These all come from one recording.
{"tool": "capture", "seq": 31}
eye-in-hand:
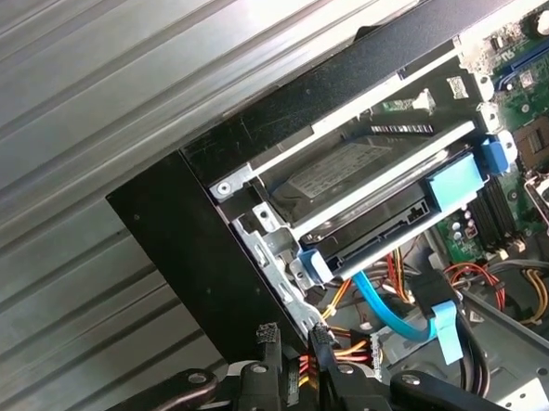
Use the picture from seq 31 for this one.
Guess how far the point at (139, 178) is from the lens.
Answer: 5.8in
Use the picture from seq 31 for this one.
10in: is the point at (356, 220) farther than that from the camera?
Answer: no
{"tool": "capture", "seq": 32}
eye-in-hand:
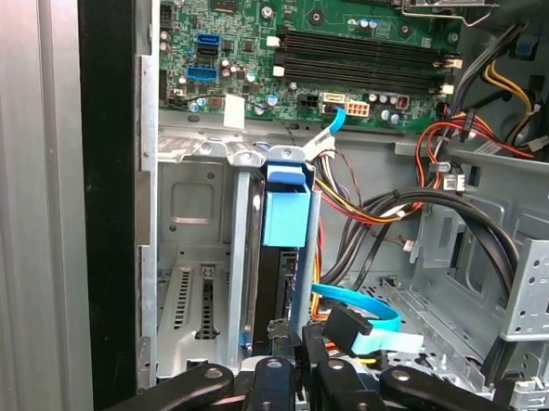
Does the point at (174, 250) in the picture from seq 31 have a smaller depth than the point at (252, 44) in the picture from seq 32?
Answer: yes
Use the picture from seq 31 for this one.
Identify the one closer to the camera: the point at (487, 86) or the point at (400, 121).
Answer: the point at (487, 86)
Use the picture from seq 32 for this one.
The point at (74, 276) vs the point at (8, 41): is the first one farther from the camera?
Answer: yes
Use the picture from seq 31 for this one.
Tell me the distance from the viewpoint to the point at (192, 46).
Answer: 12.0in
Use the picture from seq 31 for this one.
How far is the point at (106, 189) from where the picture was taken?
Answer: 12.5in
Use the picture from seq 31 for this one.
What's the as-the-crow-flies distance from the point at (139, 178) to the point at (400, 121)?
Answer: 7.7in
